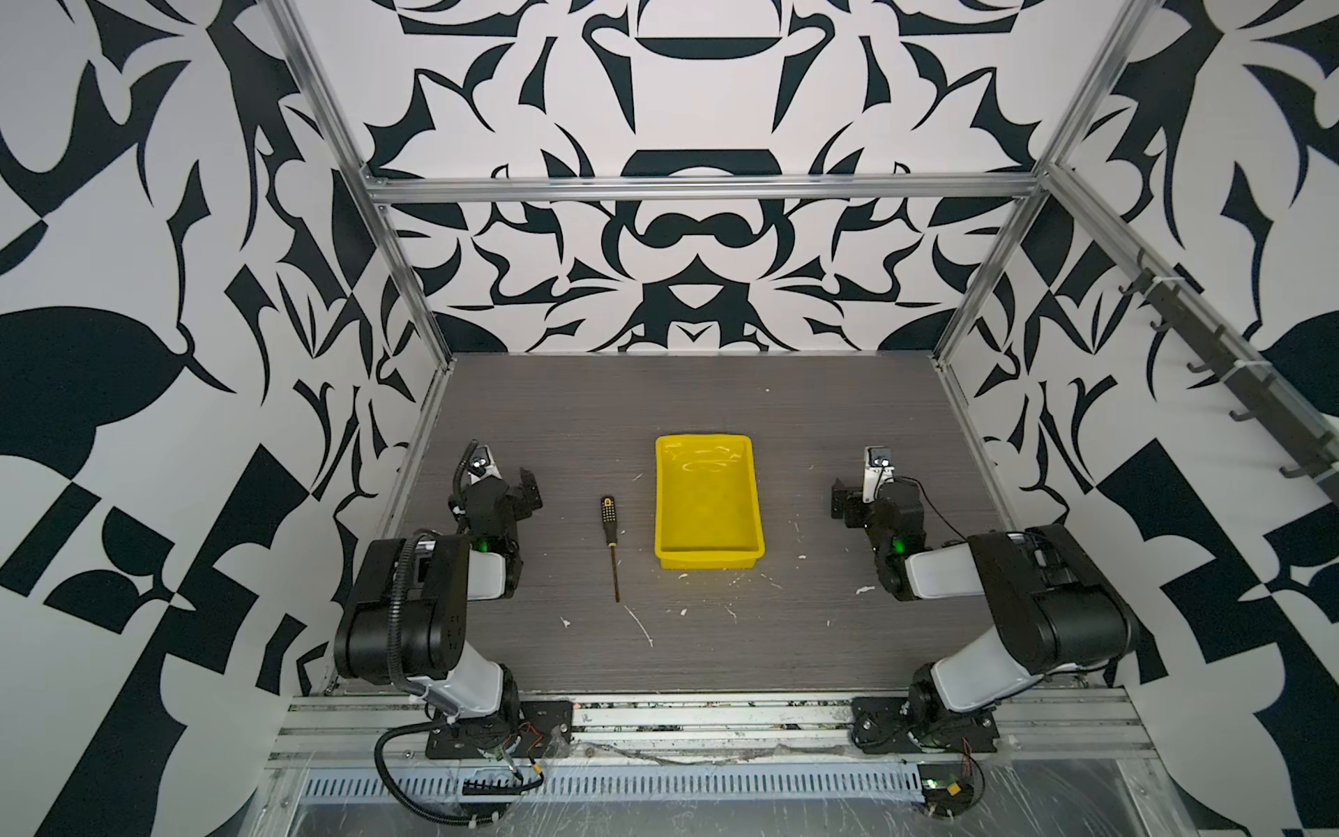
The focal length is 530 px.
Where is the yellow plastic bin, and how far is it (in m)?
(708, 512), 0.971 m
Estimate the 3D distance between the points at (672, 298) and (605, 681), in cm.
75.6
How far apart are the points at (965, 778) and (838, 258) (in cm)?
90.0
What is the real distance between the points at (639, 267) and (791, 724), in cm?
85.9
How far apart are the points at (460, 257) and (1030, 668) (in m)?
1.109
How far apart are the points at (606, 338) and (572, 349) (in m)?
0.089
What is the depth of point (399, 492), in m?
1.062
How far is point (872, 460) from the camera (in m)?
0.847
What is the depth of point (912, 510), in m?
0.726
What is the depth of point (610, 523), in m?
0.939
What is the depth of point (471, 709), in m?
0.610
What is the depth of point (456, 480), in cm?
68.7
